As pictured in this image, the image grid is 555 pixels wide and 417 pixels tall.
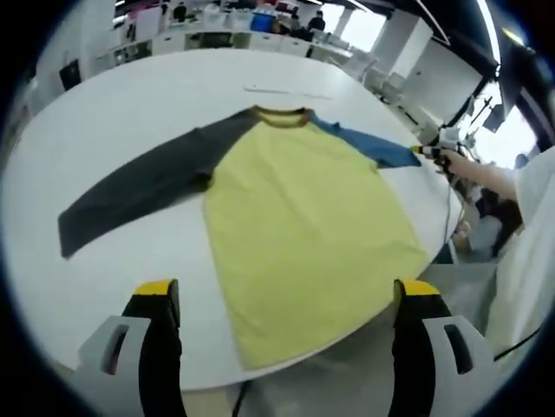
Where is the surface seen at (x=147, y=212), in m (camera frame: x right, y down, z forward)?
(-0.185, 0.011, 0.198)

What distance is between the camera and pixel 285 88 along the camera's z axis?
499mm

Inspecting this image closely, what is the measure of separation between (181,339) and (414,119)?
17.963 ft

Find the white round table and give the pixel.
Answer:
(104, 104)

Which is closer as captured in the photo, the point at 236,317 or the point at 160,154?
the point at 236,317

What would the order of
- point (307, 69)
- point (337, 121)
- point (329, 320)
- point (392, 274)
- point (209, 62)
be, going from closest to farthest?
point (329, 320) → point (392, 274) → point (337, 121) → point (209, 62) → point (307, 69)

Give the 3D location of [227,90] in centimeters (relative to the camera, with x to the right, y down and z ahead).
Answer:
(-15.3, -30.3, 41.0)

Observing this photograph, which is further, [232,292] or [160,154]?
[160,154]

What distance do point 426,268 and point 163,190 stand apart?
1.604 ft

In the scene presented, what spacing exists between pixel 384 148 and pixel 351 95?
0.363 m

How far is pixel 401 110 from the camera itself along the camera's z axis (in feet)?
12.630

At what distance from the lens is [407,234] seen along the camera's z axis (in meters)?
0.306

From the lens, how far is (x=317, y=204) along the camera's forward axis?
282mm

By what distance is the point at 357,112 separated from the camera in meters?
0.553

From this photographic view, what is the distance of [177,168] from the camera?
24.5 centimetres

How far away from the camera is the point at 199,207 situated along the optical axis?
0.745 feet

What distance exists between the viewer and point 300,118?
396mm

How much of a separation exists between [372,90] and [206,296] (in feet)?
13.007
